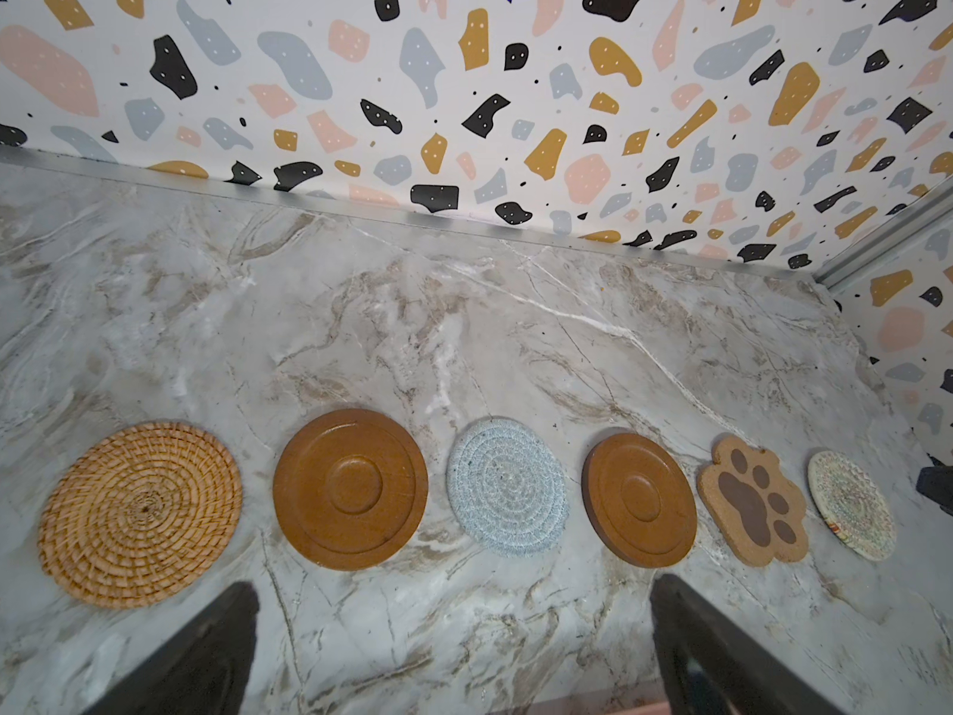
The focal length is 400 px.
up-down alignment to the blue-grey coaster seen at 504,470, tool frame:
Down by 12.6 centimetres.
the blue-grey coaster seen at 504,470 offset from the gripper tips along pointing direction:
20.3 centimetres.
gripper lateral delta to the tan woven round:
Left by 19.4 centimetres.
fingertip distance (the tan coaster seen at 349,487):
21.5 centimetres.
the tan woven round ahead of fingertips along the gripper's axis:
13.4 centimetres.
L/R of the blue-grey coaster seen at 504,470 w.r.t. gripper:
Right.
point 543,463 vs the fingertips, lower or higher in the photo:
Higher.
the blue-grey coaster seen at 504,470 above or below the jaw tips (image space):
Above.
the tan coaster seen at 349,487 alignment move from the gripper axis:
Left by 7.2 centimetres, down by 11.2 centimetres.
